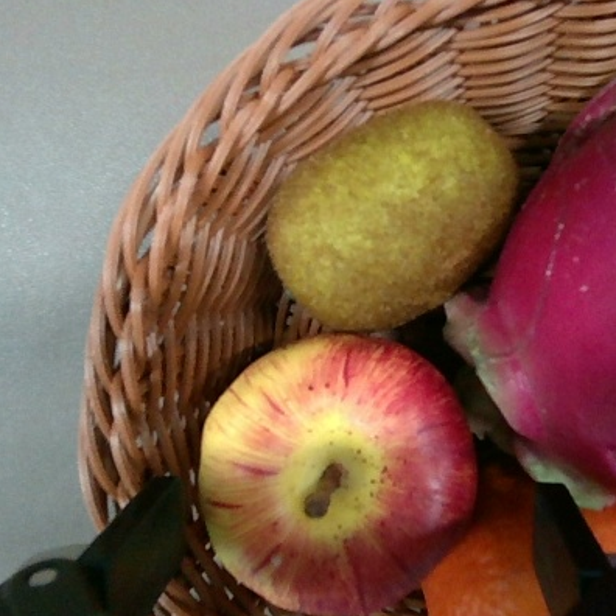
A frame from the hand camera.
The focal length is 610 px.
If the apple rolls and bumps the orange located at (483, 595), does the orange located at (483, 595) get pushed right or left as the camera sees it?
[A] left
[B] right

[B]

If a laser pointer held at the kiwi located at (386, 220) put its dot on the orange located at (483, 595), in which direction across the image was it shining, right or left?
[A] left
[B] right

[B]

